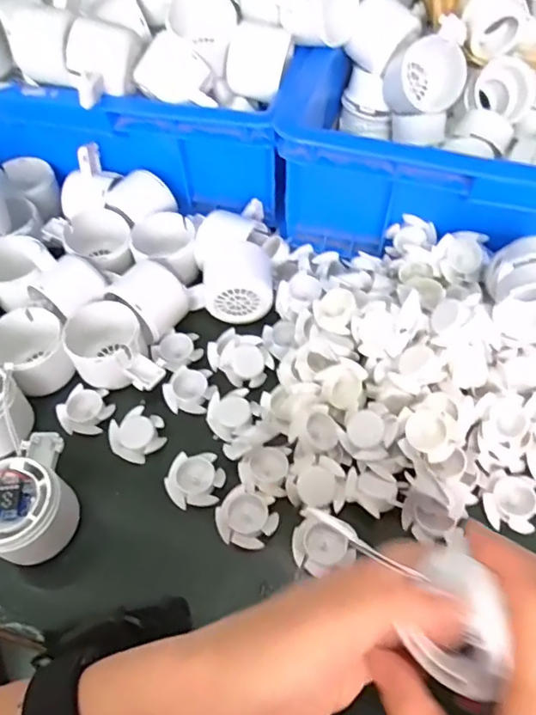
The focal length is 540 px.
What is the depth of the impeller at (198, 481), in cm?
38.4
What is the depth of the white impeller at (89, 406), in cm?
42.4
